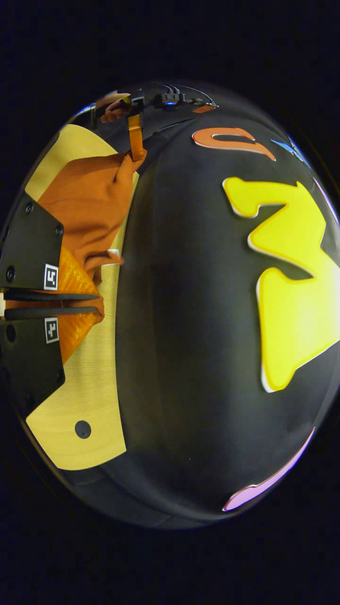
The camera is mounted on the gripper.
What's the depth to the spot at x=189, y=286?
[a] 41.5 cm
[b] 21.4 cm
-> [b]
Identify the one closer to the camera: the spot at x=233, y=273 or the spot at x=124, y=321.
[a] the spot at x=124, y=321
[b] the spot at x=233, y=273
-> [b]
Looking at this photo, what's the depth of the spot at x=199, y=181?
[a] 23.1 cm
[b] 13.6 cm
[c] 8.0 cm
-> [a]
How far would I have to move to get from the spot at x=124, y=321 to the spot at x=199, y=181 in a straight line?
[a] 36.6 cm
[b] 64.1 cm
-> [a]
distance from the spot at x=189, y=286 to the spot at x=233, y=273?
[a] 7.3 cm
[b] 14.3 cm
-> [a]
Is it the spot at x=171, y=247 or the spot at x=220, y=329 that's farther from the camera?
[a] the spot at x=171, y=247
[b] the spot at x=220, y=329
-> [a]
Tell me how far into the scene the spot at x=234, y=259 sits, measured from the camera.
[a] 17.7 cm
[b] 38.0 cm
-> [a]
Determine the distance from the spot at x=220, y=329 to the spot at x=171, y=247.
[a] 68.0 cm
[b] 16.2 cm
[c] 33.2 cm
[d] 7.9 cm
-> [b]
